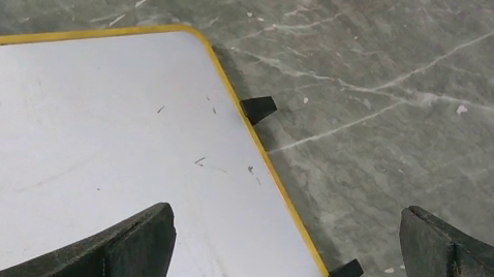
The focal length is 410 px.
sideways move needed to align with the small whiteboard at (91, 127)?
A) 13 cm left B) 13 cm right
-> A)
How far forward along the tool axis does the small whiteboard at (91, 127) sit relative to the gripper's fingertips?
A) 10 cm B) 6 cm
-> A)
